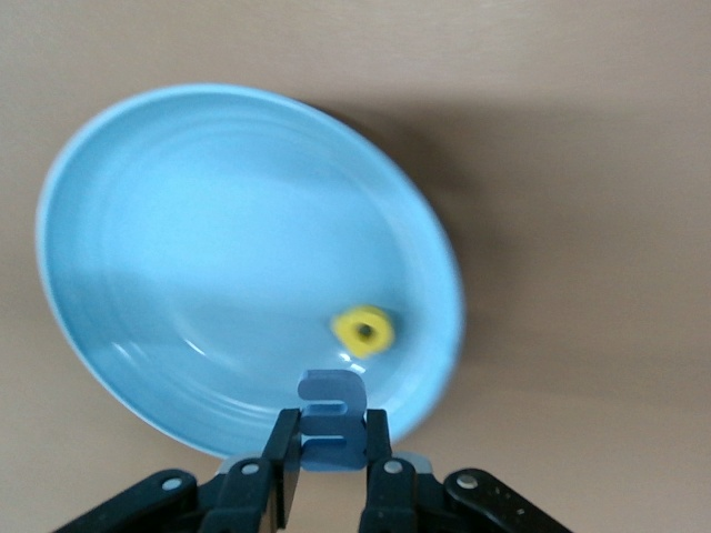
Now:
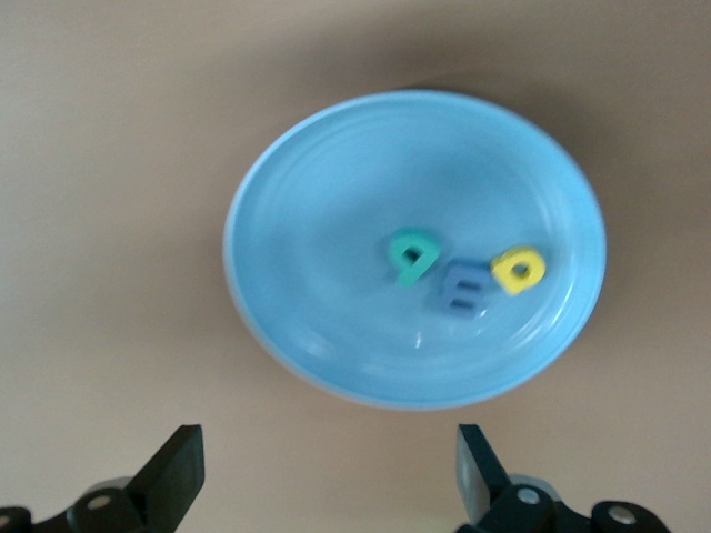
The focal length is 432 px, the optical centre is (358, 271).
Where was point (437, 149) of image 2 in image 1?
[307, 168]
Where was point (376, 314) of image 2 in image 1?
[203, 333]
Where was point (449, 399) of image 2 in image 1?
hidden
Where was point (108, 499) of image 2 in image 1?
on the gripper
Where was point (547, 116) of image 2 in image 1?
[431, 174]
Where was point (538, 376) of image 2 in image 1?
hidden
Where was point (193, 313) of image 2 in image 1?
out of view
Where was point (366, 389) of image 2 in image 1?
[169, 415]
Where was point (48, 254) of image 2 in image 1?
out of view
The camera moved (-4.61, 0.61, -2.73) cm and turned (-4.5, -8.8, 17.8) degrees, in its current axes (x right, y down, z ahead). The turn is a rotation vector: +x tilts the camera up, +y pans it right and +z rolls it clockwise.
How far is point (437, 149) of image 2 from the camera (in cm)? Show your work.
In image 1: (307, 168)
Lens distortion: small
Corrected for the turn = (307, 168) rotated by (4.5, 8.8, -17.8) degrees = (338, 144)
Disparity in x = 338 − 437 = -99 px
Pixels from centre = 338 − 358 = -20 px
Depth = (focal length × move right − pixels from centre × move ahead) ÷ disparity = (432 × (-4.61) − (-20) × (-2.73)) ÷ (-99) = (-1991.52 − 54.6) ÷ (-99) = -2046.12 ÷ (-99) = 20.7 cm
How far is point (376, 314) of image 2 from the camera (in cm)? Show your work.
In image 1: (203, 333)
Lens distortion: small
Corrected for the turn = (203, 333) rotated by (4.5, 8.8, -17.8) degrees = (294, 330)
Disparity in x = 294 − 376 = -82 px
Pixels from centre = 294 − 358 = -64 px
Depth = (focal length × move right − pixels from centre × move ahead) ÷ disparity = (432 × (-4.61) − (-64) × (-2.73)) ÷ (-82) = (-1991.52 − 174.72) ÷ (-82) = -2166.24 ÷ (-82) = 26.4 cm
